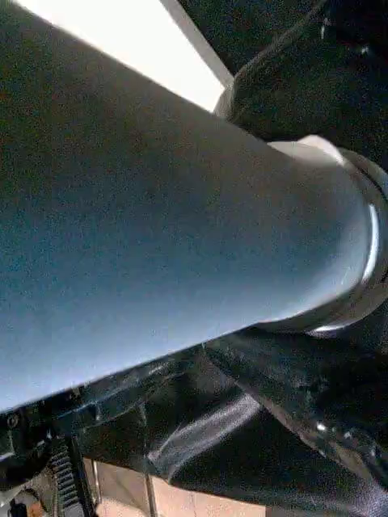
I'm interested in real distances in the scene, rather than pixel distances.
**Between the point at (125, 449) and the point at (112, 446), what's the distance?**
0.014 meters

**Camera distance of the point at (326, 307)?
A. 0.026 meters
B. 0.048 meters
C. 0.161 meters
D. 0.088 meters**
D. 0.088 meters

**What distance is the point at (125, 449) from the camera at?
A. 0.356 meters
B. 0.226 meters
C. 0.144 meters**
B. 0.226 meters

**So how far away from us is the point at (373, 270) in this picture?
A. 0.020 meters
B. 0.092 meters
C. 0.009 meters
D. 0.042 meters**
B. 0.092 meters

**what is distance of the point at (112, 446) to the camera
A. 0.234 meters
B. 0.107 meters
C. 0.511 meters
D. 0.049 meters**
A. 0.234 meters

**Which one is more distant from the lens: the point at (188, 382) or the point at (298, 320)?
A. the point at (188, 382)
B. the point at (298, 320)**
A. the point at (188, 382)

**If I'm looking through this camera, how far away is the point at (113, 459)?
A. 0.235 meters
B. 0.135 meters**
A. 0.235 meters

